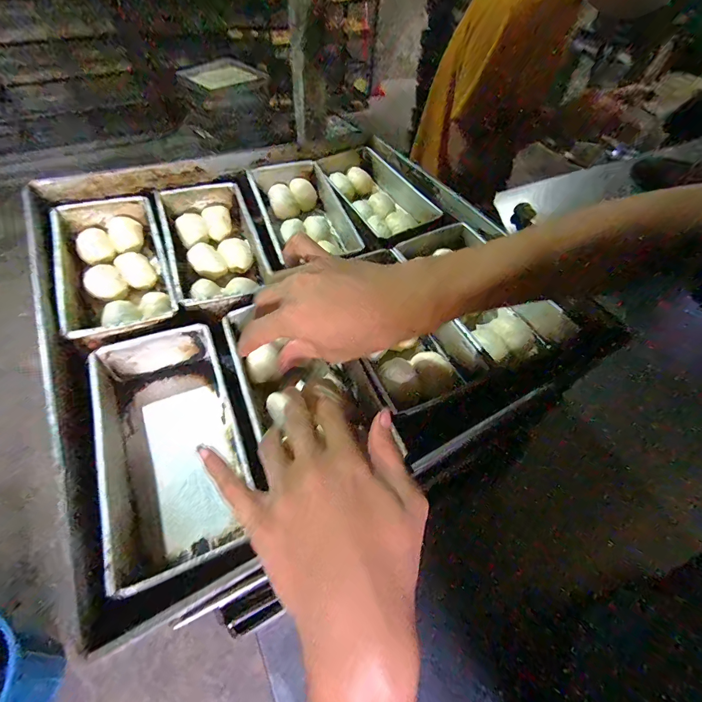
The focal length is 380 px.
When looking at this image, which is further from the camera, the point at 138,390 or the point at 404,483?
the point at 138,390

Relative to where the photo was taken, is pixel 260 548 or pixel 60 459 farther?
pixel 60 459

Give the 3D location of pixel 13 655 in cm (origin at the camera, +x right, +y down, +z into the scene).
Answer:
(-17.3, 15.6, 19.3)

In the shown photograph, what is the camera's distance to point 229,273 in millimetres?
444

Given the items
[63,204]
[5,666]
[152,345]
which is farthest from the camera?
[63,204]

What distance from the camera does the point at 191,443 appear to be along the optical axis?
0.335m

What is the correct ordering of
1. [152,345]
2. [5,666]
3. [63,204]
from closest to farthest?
1. [5,666]
2. [152,345]
3. [63,204]

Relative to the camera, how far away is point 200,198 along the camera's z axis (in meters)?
0.488

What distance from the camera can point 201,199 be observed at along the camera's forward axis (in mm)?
489

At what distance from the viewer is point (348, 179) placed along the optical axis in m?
0.549

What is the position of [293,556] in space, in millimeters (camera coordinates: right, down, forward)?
(-31, 112, 206)

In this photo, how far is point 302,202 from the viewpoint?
0.521 metres

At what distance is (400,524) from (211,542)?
0.517 feet

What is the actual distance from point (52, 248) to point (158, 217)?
0.107m

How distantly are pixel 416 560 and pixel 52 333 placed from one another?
1.101 feet

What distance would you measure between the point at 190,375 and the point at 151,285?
0.130m

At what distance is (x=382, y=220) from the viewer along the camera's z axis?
0.505 metres

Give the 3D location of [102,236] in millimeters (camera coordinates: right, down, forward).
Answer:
(-291, -134, 442)

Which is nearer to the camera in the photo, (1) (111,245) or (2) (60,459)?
(2) (60,459)

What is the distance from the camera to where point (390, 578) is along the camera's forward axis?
20.0 centimetres

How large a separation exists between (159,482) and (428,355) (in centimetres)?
25.7

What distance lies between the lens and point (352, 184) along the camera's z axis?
1.824ft

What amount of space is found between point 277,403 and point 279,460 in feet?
0.287
